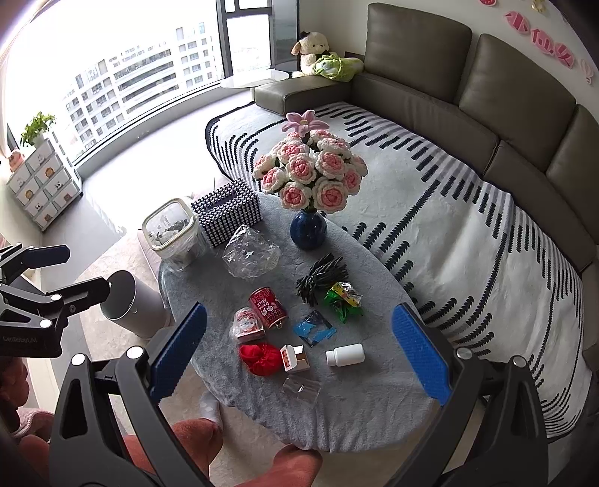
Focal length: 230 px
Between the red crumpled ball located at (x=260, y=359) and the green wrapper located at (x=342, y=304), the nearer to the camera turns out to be the red crumpled ball.
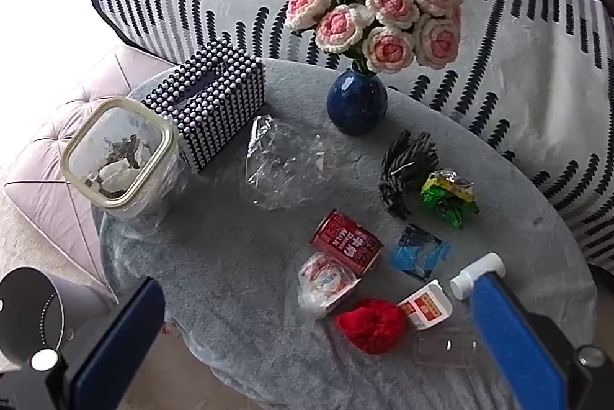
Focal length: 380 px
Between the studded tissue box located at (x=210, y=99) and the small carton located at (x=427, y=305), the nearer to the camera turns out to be the small carton.
